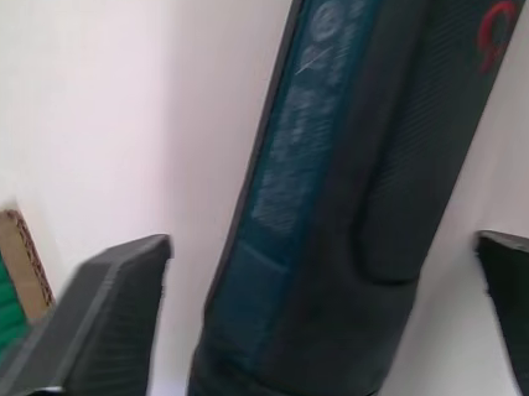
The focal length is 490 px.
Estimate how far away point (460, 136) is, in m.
0.085
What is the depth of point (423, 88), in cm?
7.5
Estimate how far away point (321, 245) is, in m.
0.081
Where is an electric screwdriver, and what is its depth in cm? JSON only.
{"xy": [408, 8], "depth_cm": 7.1}
